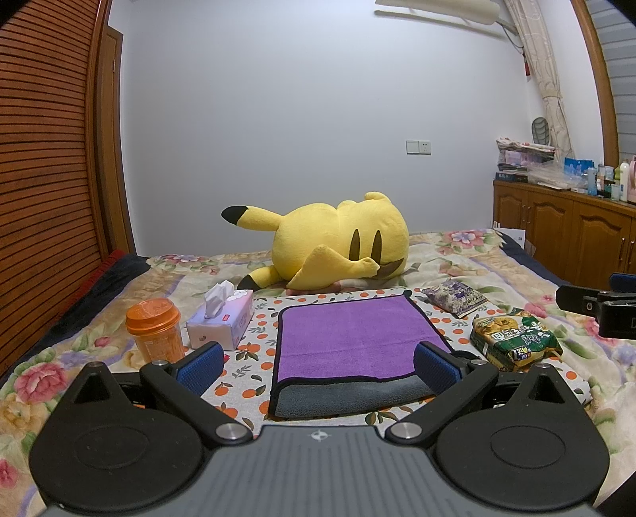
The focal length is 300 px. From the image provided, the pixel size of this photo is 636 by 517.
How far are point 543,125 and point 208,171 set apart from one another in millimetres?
2355

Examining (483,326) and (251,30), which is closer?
(483,326)

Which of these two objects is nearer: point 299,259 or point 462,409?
point 462,409

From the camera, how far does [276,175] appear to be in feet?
5.71

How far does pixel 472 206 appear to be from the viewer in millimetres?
1848

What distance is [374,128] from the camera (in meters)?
1.67

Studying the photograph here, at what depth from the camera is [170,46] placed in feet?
4.46

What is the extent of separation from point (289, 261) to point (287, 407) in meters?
0.47

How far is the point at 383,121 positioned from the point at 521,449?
1.93m

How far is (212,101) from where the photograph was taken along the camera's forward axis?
5.071 feet

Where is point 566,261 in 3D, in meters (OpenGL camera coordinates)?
(1.284, 0.073, -1.153)

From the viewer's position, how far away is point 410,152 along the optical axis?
1.72 m

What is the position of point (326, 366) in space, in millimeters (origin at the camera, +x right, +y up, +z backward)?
(8, -142, -447)

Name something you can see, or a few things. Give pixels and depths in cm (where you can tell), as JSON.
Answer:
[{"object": "purple towel", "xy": [350, 338], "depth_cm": 52.2}, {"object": "orange-dotted cloth", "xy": [258, 326], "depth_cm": 58.6}, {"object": "orange jar", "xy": [157, 330], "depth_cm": 34.2}, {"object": "yellow plush toy", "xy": [338, 247]}, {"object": "purple snack bag", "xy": [457, 296], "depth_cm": 59.2}]

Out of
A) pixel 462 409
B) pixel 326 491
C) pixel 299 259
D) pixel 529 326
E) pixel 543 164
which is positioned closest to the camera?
pixel 326 491

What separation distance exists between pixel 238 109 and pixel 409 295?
1.58m

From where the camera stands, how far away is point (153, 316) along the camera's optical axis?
13.46 inches

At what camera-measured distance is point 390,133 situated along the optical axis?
1681mm
